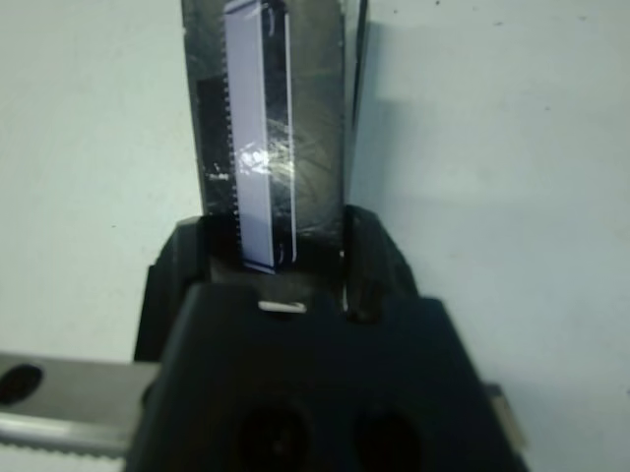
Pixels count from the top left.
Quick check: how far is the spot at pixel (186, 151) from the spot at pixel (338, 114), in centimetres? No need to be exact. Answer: Looks like 10 centimetres.
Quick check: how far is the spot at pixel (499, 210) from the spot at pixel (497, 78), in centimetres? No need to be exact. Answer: Looks like 6 centimetres.
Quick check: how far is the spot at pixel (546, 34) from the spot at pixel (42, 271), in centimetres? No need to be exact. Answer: Looks like 29 centimetres.
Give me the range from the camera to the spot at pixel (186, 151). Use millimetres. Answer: Looks like 162 millimetres.
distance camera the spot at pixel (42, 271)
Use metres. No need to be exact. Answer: Estimated at 0.17 metres.
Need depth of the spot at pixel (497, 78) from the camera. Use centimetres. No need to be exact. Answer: Roughly 13 centimetres.
